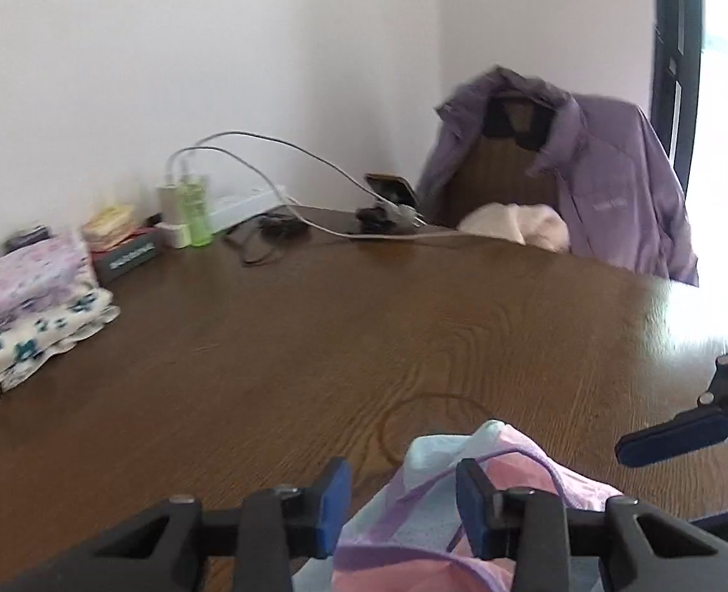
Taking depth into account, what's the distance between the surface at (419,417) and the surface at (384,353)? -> 0.077m
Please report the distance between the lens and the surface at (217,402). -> 0.323m
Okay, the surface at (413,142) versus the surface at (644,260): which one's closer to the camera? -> the surface at (644,260)
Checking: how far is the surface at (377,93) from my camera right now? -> 1.070m
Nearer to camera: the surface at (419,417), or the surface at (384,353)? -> the surface at (419,417)
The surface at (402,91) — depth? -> 1.145m
